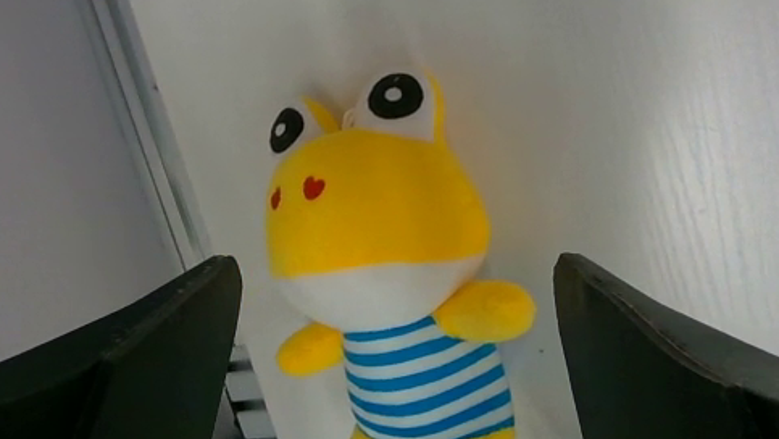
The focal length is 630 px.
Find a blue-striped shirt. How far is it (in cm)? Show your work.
Location: (426, 389)
Edge pixels: (352, 404), (504, 373)
Apparent span = √((504 − 352)² + (404 − 373)²) = 155 px
Physical span ≈ 7.4 cm
Distance = focal length × physical span / apparent span = 630 × 7.4 / 155 = 30.1 cm
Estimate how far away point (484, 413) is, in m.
0.277
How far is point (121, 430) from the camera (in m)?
0.087
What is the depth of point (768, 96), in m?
0.271
